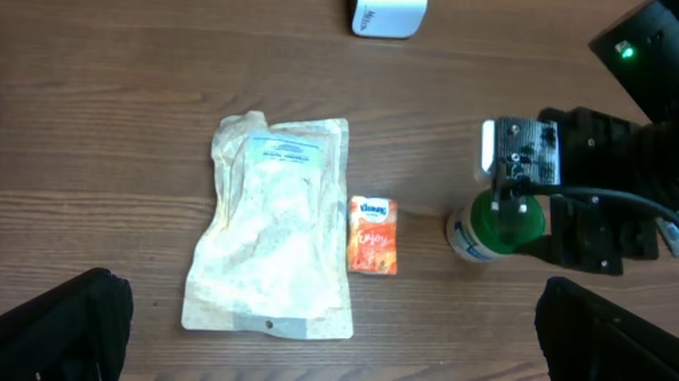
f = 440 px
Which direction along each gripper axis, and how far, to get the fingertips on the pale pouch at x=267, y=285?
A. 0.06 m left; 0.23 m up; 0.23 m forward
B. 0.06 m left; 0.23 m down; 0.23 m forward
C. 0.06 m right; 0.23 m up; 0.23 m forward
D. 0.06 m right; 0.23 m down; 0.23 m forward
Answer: B.
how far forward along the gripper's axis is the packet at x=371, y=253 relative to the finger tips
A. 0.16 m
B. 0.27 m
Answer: B.
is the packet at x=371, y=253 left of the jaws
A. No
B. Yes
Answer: A.
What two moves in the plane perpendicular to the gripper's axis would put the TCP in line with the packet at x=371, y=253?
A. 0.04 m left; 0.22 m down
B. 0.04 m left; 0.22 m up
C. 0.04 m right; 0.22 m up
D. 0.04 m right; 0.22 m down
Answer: D.
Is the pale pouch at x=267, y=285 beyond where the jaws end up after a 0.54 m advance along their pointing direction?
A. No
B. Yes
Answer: A.
